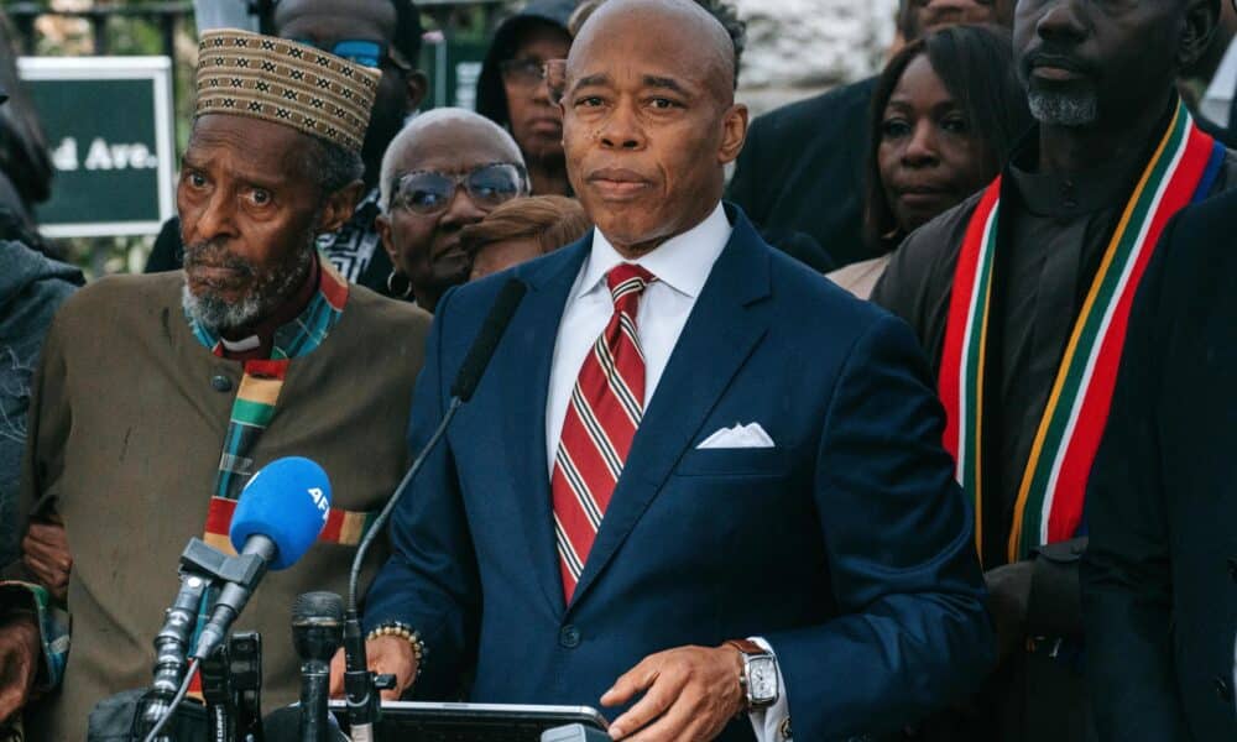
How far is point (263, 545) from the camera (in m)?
6.57
